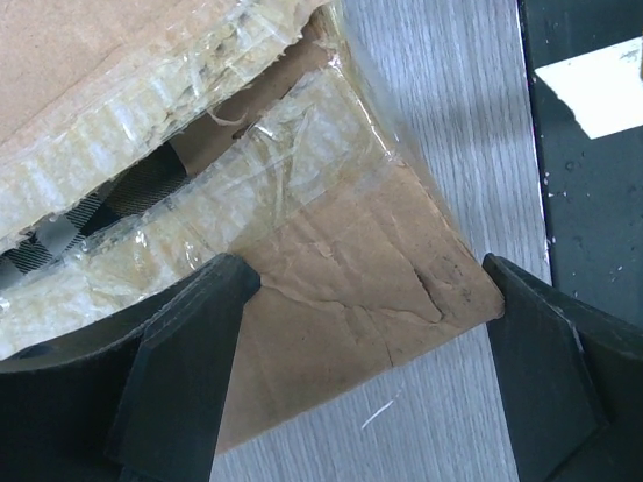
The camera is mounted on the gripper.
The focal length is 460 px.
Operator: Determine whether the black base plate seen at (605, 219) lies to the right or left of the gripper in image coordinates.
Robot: Right.
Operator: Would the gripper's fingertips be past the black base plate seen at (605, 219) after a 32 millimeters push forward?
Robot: No.
